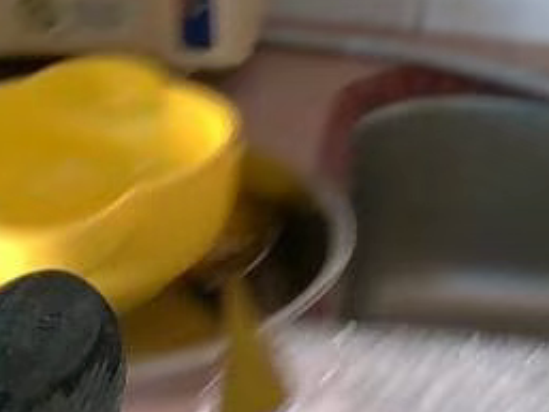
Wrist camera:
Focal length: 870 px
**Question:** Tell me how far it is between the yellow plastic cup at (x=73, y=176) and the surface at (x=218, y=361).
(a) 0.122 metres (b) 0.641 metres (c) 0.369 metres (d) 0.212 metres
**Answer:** a

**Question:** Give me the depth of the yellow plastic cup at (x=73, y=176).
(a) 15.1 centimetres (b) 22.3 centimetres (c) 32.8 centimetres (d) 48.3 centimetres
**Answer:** c

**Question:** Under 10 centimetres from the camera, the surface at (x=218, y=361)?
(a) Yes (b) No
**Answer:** b

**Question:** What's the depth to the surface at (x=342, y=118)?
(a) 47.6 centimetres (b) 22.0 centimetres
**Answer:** a

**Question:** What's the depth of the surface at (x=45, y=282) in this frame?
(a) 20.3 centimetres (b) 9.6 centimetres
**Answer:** b

